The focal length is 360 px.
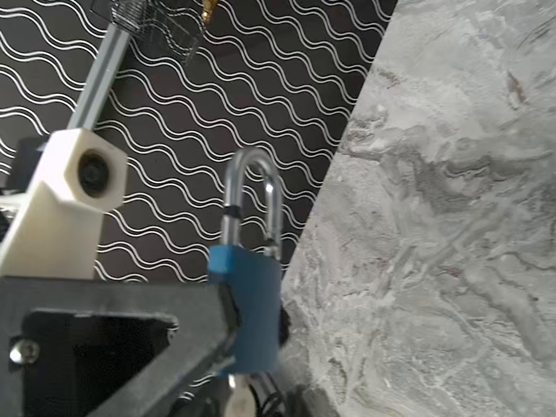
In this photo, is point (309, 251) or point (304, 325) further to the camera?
point (309, 251)

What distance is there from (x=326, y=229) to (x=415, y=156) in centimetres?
17.2

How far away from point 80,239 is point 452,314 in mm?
311

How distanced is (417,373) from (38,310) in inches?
13.05

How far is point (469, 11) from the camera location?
47.0 centimetres

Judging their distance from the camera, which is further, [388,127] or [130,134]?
[130,134]

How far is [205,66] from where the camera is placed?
599mm

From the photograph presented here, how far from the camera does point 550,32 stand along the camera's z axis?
359 mm

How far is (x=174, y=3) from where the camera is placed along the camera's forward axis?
0.568m

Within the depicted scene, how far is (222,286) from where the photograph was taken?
9.9 cm

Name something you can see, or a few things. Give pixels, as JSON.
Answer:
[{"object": "inserted key", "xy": [239, 414]}]

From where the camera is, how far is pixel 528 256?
300 mm

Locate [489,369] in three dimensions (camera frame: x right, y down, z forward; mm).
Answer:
(162, 117, 293)

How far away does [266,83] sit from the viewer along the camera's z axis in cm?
64.3

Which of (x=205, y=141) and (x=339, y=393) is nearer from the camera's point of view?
(x=339, y=393)

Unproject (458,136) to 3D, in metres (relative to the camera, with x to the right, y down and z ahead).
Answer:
(0.194, -0.074, 0.410)

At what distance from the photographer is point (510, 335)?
28.9cm

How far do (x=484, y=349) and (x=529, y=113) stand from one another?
20.2cm
